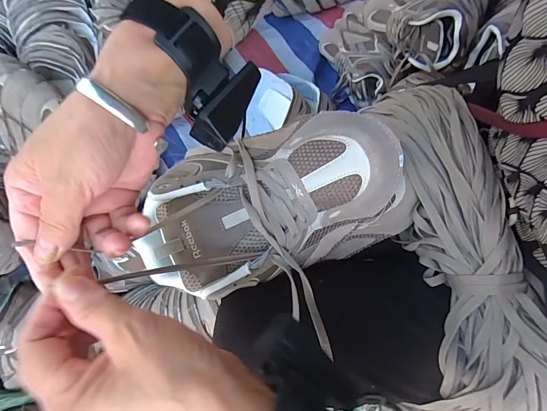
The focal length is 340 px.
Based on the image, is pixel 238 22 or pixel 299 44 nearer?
pixel 238 22

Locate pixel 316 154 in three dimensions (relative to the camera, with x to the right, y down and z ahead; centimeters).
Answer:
(3.7, -4.3, 28.6)

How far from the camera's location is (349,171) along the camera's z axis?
274 millimetres

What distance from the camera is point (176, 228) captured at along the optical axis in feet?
0.94

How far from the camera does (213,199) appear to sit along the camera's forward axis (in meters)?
0.29

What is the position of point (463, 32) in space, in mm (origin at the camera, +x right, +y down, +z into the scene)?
(329, -300, 585)

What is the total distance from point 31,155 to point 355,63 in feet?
2.46

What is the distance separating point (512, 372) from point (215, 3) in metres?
0.34

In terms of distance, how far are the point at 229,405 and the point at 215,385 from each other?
0.038ft

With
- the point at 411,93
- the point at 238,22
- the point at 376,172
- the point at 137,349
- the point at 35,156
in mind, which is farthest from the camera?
the point at 411,93

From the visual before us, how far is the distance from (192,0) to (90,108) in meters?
0.09

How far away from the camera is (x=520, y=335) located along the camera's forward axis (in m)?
0.25

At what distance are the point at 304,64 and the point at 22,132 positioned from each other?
2.215 ft

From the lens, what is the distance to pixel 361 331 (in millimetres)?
294

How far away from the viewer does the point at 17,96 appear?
64.6cm

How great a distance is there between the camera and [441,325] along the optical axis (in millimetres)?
293

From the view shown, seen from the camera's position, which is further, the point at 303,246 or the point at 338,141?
the point at 303,246

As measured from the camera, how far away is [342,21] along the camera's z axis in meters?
0.87

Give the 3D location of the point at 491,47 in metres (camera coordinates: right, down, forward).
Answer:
(0.390, -0.283, 0.605)

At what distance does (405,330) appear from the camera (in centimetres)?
29.3

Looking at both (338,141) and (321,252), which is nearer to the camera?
(338,141)

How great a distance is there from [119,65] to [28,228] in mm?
113

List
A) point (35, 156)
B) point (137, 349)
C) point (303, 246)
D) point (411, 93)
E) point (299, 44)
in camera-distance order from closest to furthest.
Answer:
point (137, 349)
point (35, 156)
point (303, 246)
point (411, 93)
point (299, 44)
